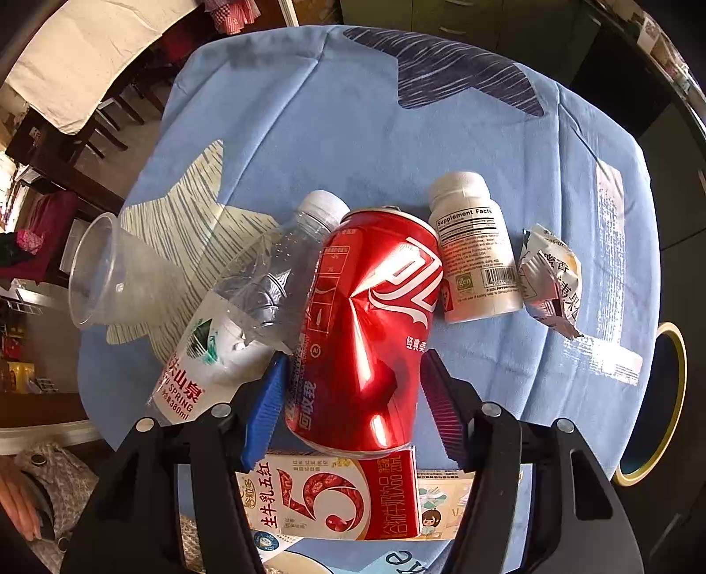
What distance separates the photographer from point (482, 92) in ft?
0.611

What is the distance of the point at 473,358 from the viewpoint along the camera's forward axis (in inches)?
6.25

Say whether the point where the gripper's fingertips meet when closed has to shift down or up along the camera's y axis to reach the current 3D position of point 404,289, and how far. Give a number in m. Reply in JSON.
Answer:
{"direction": "up", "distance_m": 0.037}

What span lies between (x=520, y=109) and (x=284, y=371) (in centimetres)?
29.0

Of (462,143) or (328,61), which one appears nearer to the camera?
(462,143)

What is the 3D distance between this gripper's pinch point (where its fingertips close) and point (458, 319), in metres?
0.059

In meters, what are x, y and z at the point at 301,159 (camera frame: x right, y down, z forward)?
(-0.039, -0.107, 0.198)

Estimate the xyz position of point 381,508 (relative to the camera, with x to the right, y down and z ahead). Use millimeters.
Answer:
(16, 109, 104)

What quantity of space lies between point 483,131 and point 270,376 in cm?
24.0

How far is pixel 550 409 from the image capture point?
0.471 ft

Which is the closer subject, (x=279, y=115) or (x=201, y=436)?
(x=201, y=436)

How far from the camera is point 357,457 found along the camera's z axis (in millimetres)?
100

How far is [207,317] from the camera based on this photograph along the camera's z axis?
0.402 ft

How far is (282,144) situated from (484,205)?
0.170m

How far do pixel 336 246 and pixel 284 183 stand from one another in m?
0.113

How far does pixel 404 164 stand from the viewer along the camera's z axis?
0.187 m

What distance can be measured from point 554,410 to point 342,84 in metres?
0.337

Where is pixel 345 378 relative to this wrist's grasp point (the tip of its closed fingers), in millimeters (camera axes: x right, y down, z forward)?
(-3, -4, -31)

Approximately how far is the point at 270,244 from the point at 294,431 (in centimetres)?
9.5

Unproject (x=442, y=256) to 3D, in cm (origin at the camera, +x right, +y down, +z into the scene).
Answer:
(4.9, -1.9, 13.9)

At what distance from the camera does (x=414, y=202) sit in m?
0.181

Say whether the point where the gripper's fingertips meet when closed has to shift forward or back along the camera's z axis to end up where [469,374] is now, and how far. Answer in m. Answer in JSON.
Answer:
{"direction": "forward", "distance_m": 0.028}

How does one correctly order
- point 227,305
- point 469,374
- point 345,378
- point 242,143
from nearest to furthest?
point 345,378 → point 227,305 → point 469,374 → point 242,143

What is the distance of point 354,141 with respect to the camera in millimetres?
196

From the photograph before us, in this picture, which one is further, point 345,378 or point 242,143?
point 242,143

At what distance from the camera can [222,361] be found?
0.113 m

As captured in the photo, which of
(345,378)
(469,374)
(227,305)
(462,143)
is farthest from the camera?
(462,143)
